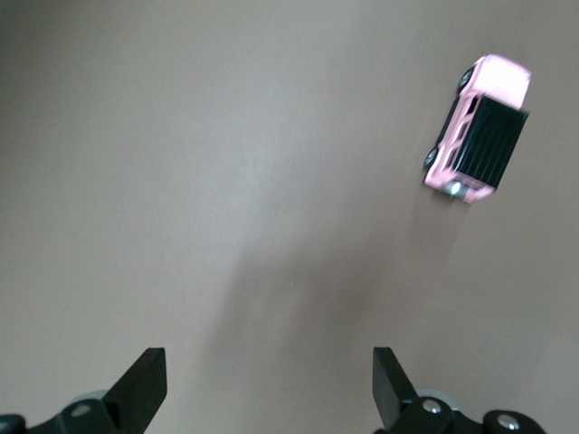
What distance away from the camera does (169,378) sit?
325 mm

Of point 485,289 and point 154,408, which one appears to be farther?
point 485,289

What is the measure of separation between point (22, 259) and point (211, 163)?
19.5cm

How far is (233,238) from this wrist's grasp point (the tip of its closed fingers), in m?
0.172

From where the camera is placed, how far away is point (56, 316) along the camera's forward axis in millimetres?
321

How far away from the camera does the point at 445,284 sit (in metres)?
0.332

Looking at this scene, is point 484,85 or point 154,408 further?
point 484,85

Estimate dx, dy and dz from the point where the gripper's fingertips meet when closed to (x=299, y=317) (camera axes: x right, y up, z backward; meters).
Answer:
(0.017, -0.029, -0.164)

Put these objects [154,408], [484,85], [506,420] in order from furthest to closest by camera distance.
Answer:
1. [484,85]
2. [154,408]
3. [506,420]

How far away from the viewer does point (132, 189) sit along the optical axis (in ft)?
1.051

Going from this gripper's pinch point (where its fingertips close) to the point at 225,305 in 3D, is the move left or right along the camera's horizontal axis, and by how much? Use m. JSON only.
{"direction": "left", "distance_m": 0.052}

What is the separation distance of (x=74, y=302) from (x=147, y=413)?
0.782 feet

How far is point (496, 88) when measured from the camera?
0.287 m

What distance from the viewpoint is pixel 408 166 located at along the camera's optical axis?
32.8 cm

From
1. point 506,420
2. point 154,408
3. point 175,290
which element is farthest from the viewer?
point 175,290

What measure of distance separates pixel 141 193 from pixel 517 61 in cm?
37.4

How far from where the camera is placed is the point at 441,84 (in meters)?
0.327

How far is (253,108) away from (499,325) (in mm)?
312

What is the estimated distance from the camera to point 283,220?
0.326 m

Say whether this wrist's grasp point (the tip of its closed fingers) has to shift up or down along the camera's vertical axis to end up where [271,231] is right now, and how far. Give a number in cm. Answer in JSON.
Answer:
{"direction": "up", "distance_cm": 5.3}

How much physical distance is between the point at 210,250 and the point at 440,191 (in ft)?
0.728

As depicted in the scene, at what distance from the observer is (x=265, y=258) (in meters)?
0.326

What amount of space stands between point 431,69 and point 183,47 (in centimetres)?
23.2

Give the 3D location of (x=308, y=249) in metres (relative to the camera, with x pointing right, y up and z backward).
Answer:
(0.015, -0.026, -0.327)

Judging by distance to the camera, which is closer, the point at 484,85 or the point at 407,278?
the point at 484,85

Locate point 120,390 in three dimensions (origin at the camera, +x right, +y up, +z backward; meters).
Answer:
(-0.058, -0.057, -0.117)

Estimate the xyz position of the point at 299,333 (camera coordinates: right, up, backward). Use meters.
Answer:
(0.007, -0.105, -0.329)
